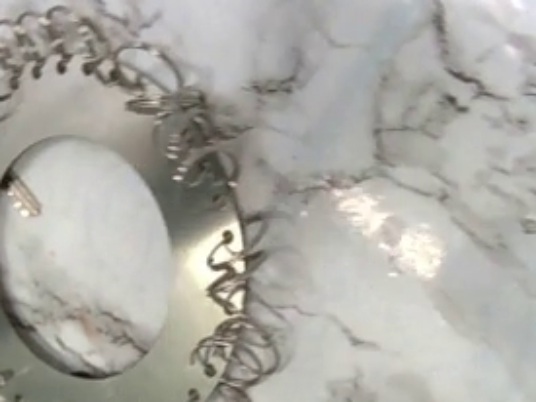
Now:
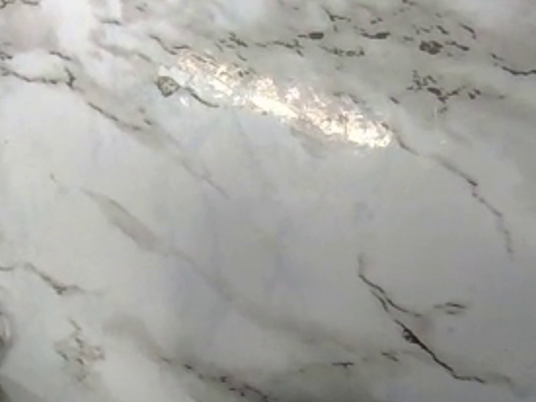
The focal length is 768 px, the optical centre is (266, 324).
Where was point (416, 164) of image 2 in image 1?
out of view
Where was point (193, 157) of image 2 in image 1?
[533, 280]
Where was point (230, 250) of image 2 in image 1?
out of view
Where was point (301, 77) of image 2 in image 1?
out of view
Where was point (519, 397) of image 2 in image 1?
out of view
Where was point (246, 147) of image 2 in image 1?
out of view
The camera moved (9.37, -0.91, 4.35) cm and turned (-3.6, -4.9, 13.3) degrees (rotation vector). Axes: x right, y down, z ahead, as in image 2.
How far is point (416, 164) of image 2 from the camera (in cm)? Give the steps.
In image 1: out of view, so can't triangulate
Estimated depth ≈ 12.5 cm
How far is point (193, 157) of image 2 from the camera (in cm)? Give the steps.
In image 1: (533, 280)
Lens distortion: small
With the camera's turn undone = (533, 280) rotated by (3.6, 4.9, -13.3) degrees = (587, 159)
Shift in x = 587 - 193 = 394 px
Pixels from centre = 587 - 266 = 321 px
Depth = (focal length × move right - pixels from centre × move ahead) / shift = (768 × 9.37 - 321 × 4.35) / 394 = (7196.16 - 1396.35) / 394 = 5799.81 / 394 = 14.7 cm
